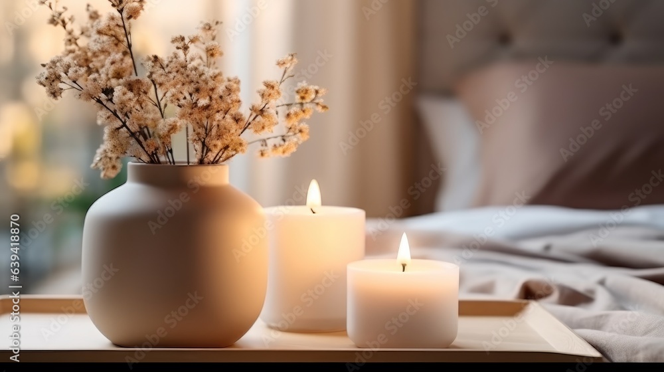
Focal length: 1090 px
Input: What's the range from the camera to the white pillow at (x=453, y=149)? (Unit: cm) A rough figure will do.
Output: Roughly 308 cm from the viewpoint.
